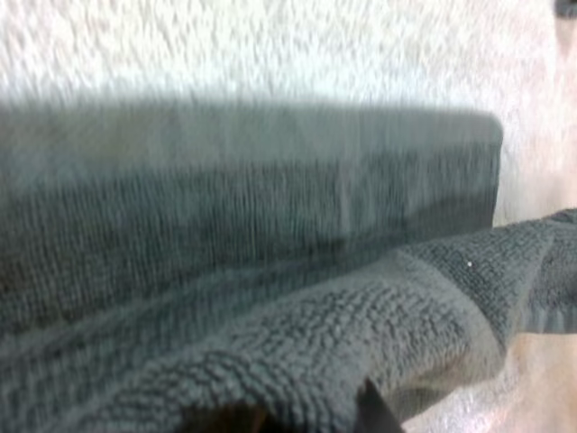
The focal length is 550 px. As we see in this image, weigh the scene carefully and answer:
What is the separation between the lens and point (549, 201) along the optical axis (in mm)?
358

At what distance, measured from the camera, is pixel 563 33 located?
333 millimetres

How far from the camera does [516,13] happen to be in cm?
27.5

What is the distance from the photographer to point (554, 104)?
1.107ft

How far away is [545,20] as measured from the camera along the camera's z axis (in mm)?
308
